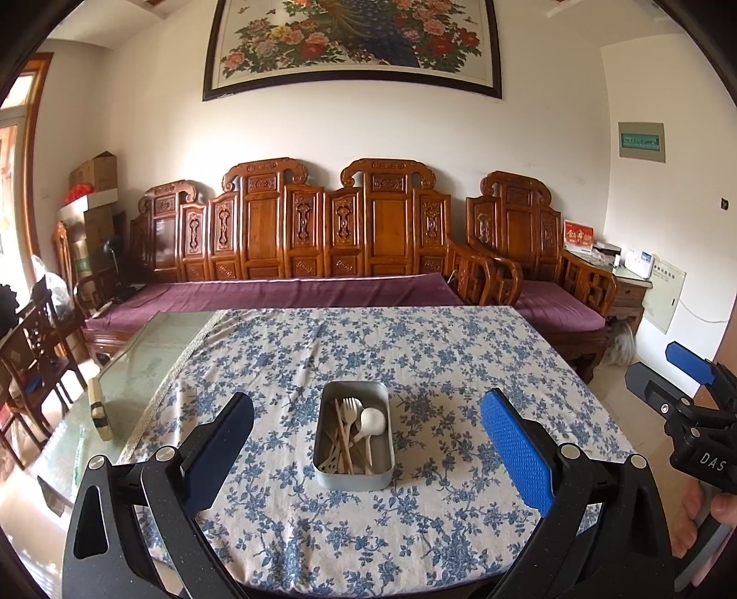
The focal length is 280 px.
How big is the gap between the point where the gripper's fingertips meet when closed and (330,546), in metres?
0.331

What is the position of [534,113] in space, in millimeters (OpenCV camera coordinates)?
(1070, -1286, 1242)

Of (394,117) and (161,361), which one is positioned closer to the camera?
(161,361)

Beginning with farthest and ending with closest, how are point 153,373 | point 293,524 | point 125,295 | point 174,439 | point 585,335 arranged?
1. point 125,295
2. point 585,335
3. point 153,373
4. point 174,439
5. point 293,524

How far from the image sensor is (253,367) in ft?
2.122

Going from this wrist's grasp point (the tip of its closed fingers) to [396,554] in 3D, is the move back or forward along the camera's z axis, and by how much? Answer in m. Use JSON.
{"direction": "forward", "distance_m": 0.149}

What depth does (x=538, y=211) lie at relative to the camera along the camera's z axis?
1469mm

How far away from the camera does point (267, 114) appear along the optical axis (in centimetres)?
125.8

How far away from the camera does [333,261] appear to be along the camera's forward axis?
5.002 feet

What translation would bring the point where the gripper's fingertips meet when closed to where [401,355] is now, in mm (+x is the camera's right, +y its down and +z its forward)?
(84, 70, 574)

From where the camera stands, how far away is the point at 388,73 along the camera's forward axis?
116.7 centimetres

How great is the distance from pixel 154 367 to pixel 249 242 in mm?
1034

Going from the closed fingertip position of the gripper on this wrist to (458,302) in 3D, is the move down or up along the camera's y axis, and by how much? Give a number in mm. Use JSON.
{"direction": "up", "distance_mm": 83}

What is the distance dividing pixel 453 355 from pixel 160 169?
6.556ft

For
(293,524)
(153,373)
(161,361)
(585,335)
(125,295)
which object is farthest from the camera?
(125,295)

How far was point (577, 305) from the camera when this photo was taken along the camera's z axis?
120.3cm

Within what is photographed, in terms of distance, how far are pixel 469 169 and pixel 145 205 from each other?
208.9cm

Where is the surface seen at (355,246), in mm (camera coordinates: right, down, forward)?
(-66, -365, 1507)

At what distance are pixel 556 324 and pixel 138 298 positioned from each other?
7.175 feet

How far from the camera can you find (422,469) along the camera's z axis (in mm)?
414

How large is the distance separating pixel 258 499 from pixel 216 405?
0.816 ft

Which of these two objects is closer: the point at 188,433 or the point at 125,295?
the point at 188,433

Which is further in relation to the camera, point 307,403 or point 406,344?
point 406,344

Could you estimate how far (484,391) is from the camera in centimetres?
58.0

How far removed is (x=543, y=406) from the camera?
1.705 feet

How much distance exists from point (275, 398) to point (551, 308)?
1.241 m

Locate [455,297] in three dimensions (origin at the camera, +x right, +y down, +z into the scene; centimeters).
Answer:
(40.9, -7.4, 128.5)
